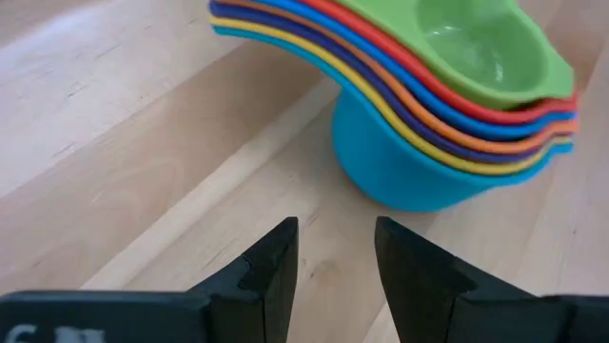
**Question:** The light blue bottom cup at (x=400, y=171), relative to the gripper: left side or right side?
A: right
B: left
**Answer:** A

**Question:** As viewed from the wrist camera, by how much is the light blue bottom cup at (x=400, y=171) above or below the gripper's line?
**Answer:** 1.7 centimeters up

**Question:** how far till the fingertips are even with the light blue bottom cup at (x=400, y=171)
**Answer:** 1.3 centimeters

